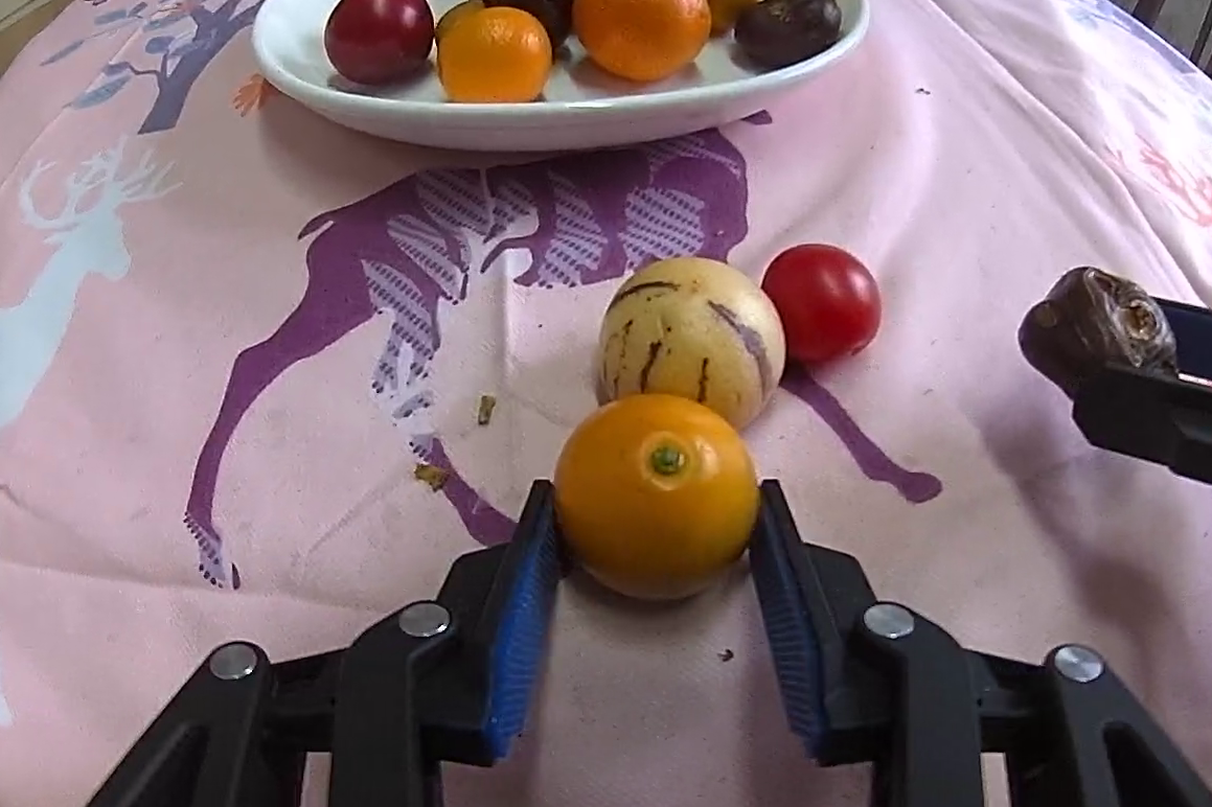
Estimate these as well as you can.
the orange at (654, 481) aperture needed = 3.4 cm
camera-to-pink deer-print cloth at (172, 405) distance = 13.6 cm
true distance the white plate at (585, 108) to the pink deer-print cloth at (172, 405) = 13.7 cm
depth order the white plate at (585, 108) vs the orange at (654, 481) - farther = the white plate
